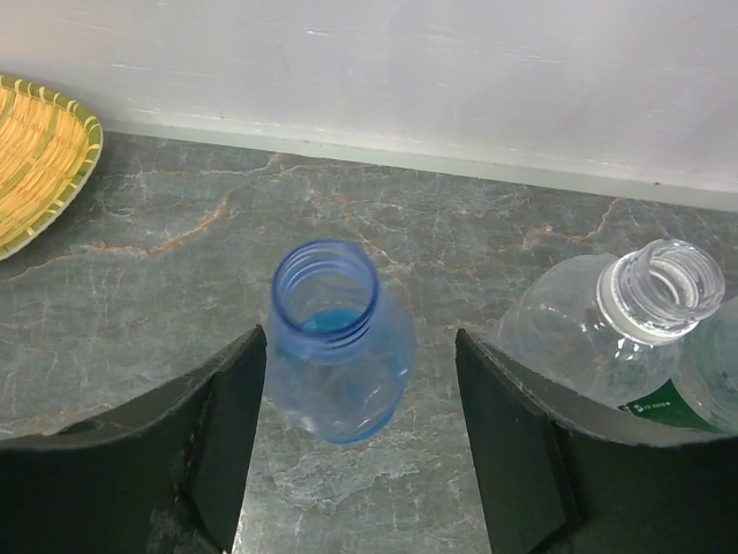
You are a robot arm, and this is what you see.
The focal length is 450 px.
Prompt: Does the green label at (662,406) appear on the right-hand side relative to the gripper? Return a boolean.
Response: true

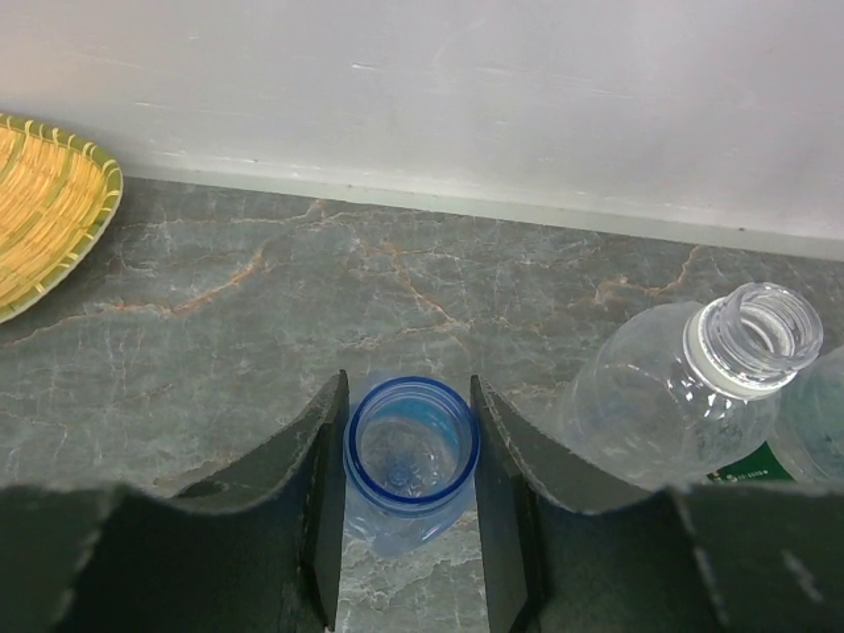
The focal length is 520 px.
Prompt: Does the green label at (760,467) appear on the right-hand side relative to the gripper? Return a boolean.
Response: true

